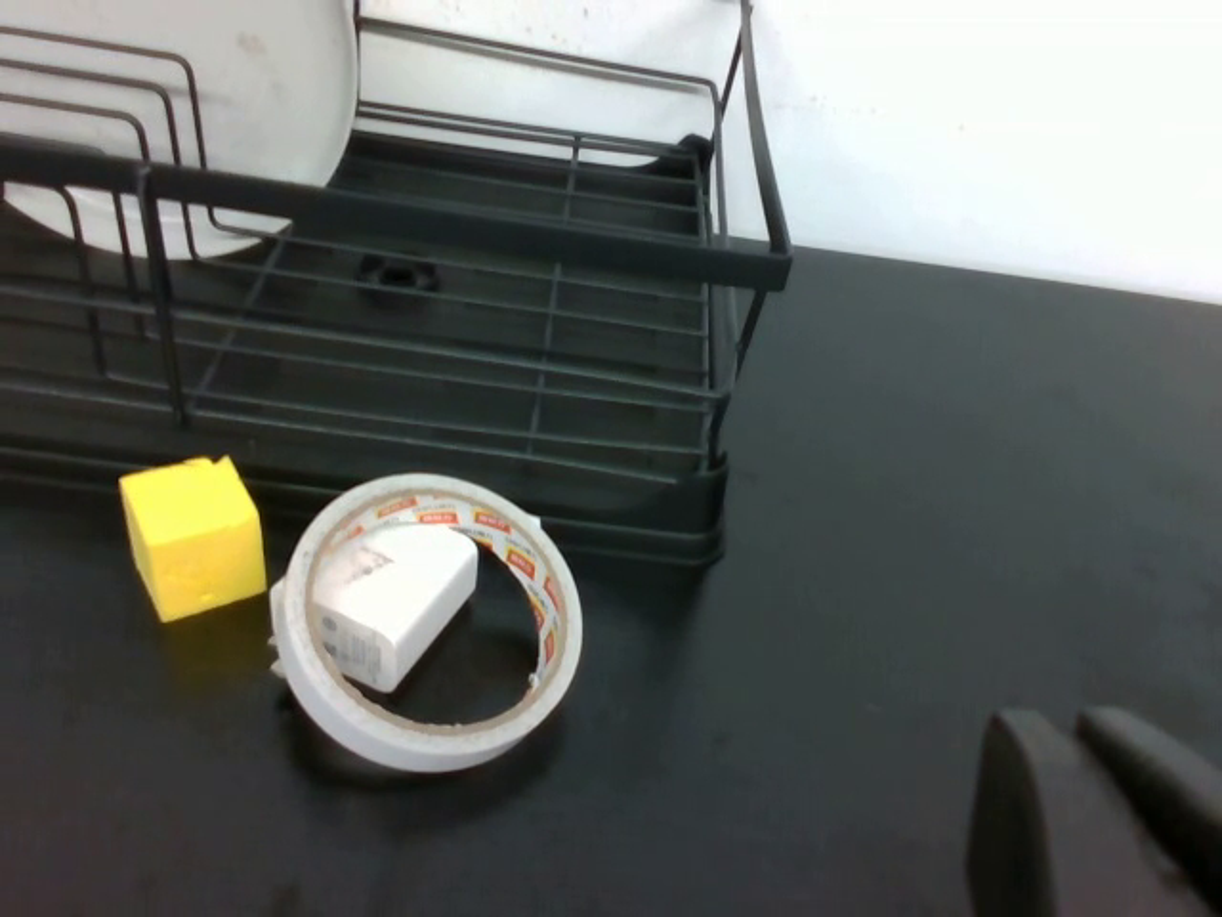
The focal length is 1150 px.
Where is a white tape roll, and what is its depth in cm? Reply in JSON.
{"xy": [388, 740], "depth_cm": 34.2}
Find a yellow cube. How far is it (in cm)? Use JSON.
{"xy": [193, 516], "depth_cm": 38.8}
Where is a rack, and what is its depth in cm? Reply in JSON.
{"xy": [499, 306], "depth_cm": 54.9}
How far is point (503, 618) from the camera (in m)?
0.413
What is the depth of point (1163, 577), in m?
0.489
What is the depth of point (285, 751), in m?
0.361
